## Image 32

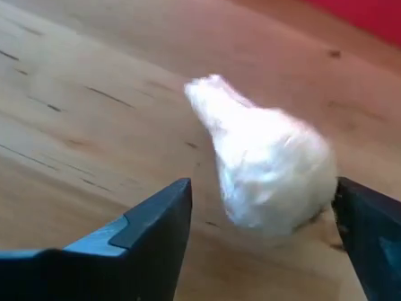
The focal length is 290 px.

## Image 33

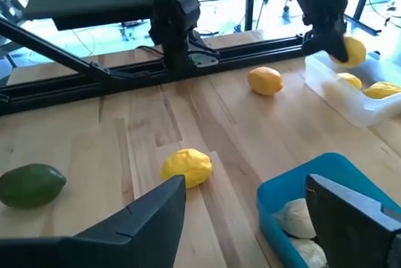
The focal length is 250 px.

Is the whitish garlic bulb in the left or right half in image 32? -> Right.
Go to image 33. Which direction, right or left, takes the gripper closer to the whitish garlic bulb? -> Right.
